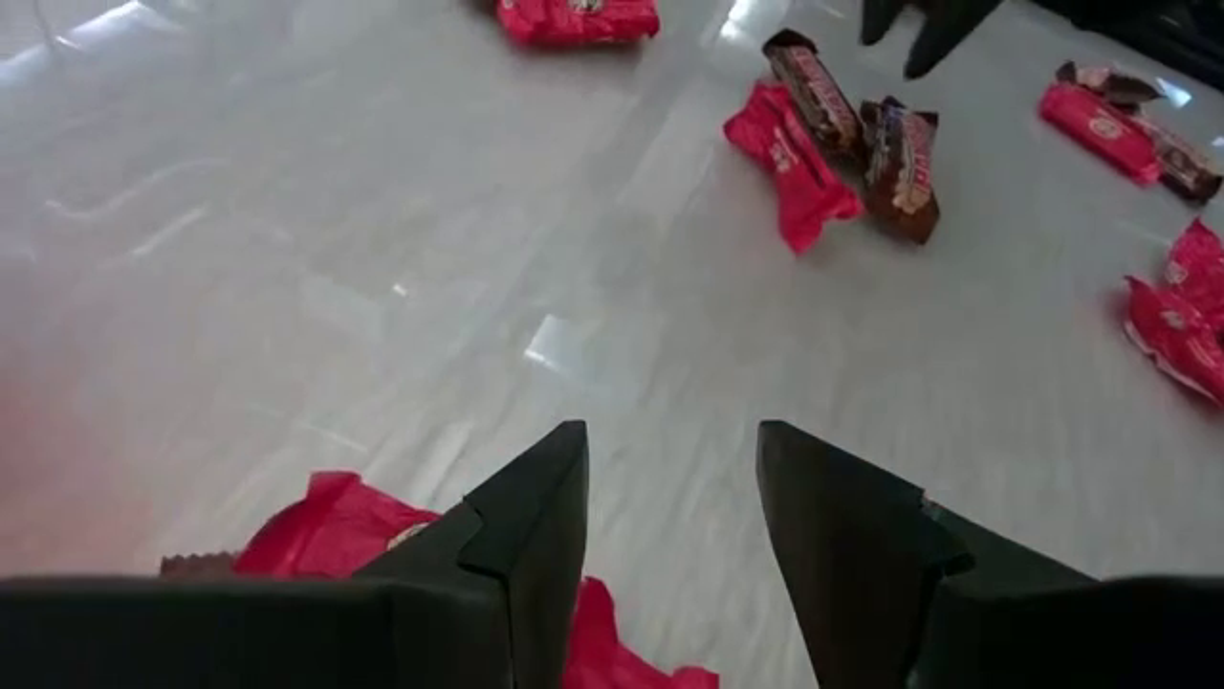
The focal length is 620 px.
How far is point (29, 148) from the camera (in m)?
0.197
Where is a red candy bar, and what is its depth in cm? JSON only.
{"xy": [1077, 111], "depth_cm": 41.7}
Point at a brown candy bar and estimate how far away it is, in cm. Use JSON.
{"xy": [903, 201], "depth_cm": 29.3}
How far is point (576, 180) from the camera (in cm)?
26.0
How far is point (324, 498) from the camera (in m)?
0.153
